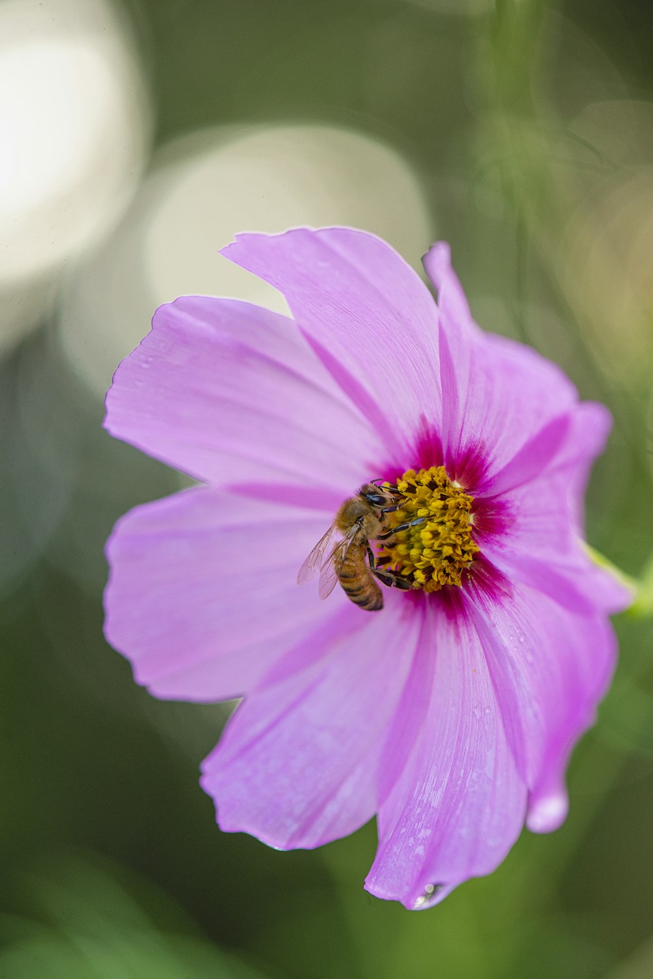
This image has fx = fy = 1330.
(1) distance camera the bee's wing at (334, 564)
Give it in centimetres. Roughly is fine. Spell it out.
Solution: Thirteen centimetres
